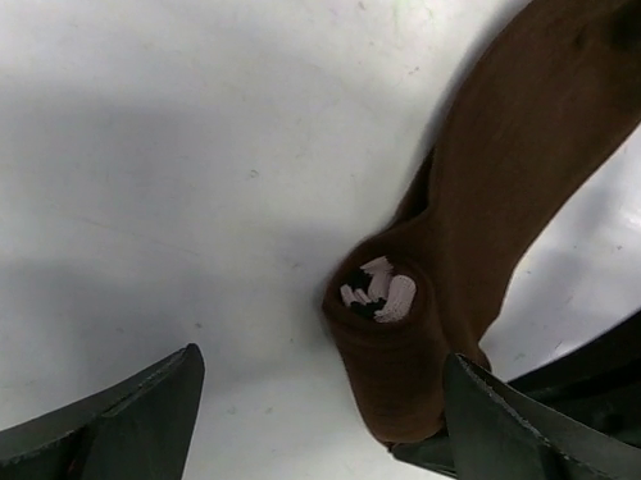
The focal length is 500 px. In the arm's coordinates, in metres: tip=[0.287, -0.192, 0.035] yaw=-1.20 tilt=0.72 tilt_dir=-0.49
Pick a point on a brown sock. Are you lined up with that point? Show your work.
Brown sock: pixel (583, 62)
Going straight down, the gripper lands at: (281, 327)
Gap right in the image ≈ 0.127 m
Gap up in the image ≈ 0.084 m
Image right, in the arm's axes = (cos(yaw), sin(yaw)) = (cos(-1.20), sin(-1.20)) = (0.362, -0.932)
Image up, in the arm's axes = (-sin(yaw), cos(yaw)) = (0.932, 0.362)
Move = gap right × image right + gap up × image up = 0.127 × (0.362, -0.932) + 0.084 × (0.932, 0.362) = (0.124, -0.088) m
Target = tip + move = (0.287, -0.192) + (0.124, -0.088) = (0.411, -0.280) m
Length of the move = √(0.124² + (-0.088)²) = 0.152 m
Lined up (within 0.02 m)? 0.152 ≥ 0.02, so no
